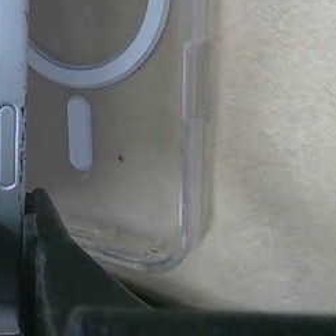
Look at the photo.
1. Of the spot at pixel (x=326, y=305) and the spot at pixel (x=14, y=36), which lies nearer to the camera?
the spot at pixel (x=14, y=36)
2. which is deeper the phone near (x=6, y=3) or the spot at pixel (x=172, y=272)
the spot at pixel (x=172, y=272)
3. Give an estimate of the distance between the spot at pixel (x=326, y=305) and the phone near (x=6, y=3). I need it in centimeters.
~10.9 centimeters
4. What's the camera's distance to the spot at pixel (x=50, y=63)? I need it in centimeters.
~17.1 centimeters
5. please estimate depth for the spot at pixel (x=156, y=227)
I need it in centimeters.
~17.5 centimeters
